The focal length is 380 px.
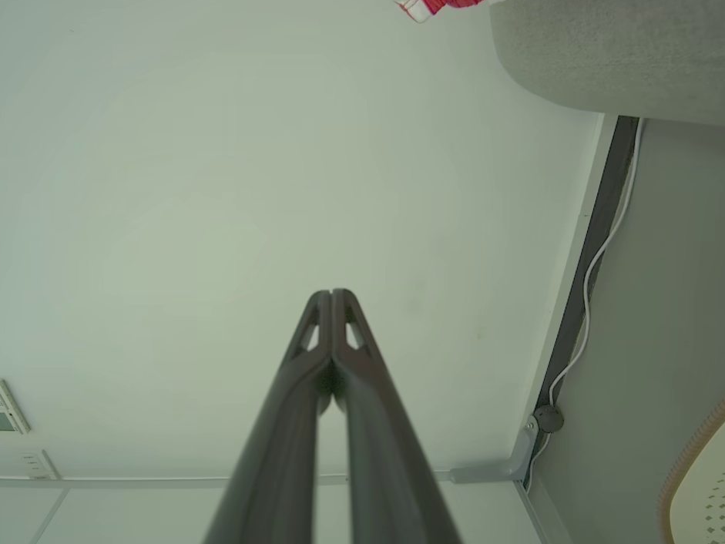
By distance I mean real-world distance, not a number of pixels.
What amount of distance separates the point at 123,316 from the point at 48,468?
0.497m

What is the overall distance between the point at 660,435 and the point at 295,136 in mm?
670

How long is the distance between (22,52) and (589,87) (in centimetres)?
64.0

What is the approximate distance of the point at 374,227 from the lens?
2.003 feet

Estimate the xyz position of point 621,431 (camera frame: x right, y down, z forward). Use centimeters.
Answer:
(41.3, 25.6, 64.7)

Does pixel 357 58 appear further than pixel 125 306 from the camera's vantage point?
No

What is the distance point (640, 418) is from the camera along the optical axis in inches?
23.93

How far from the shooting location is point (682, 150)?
0.519 meters

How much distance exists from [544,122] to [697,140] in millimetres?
177

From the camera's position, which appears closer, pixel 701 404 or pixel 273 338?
pixel 701 404

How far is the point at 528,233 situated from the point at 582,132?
0.165 m

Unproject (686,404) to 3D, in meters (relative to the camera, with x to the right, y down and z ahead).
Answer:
(0.424, 0.174, 0.534)

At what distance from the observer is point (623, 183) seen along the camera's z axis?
2.008 feet

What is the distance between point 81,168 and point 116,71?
0.151 metres

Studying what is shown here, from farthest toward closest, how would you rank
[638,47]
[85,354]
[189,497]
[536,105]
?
[189,497] > [85,354] > [536,105] > [638,47]

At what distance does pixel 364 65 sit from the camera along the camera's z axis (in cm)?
50.1

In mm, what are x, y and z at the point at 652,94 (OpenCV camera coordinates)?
(162, -100, 225)

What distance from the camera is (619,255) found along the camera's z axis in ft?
2.089

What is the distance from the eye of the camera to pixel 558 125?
57.3 cm

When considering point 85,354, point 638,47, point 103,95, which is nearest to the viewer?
point 638,47

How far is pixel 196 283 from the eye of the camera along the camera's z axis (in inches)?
24.18

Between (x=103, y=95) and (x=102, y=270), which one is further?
(x=102, y=270)

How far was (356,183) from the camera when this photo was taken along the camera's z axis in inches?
22.54
